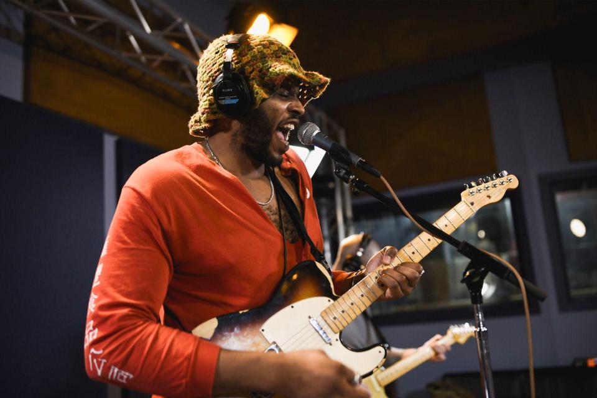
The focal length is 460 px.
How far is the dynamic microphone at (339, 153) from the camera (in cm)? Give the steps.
Edges: (297, 131), (381, 173)
Physical size across the line of sight ≈ 32.2 cm
Size in pixels = √((381 - 297)² + (173 - 131)²) = 94 px
Distance from the camera = focal length · physical size / size in pixels = 460 · 32.2 / 94 = 157.6 cm
